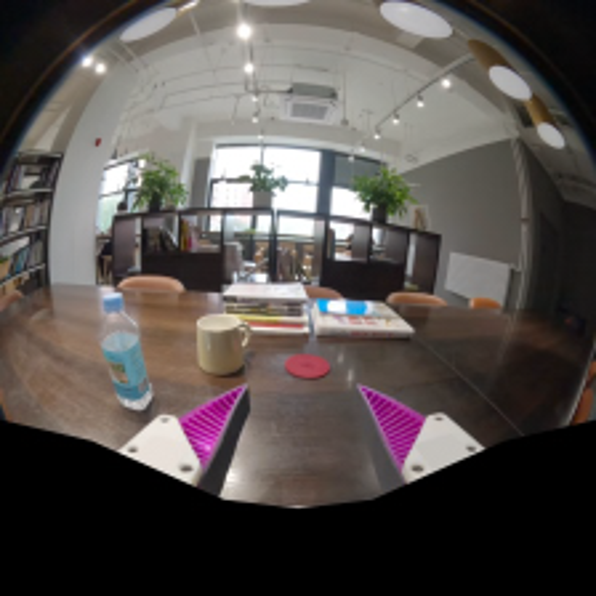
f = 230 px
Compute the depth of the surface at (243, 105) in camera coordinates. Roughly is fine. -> 3.8 m
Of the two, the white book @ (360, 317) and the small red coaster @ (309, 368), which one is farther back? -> The white book
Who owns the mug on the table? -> I can't tell from the photo who owns the mug.
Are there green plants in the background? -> Yes, there are green plants on top of the dark shelving in the background.
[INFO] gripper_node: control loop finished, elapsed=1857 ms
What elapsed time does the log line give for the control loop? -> The log line gives an elapsed time of 1857 ms.
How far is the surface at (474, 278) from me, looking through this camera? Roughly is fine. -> 2.9 m
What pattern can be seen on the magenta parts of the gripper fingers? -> The magenta parts have a pattern of parallel ridges or stripes.
